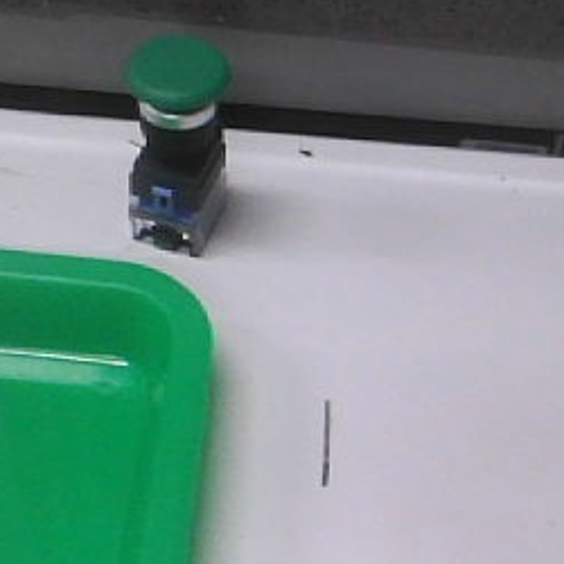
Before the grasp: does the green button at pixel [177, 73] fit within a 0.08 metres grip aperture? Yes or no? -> Yes
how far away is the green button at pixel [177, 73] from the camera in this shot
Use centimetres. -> 39.7
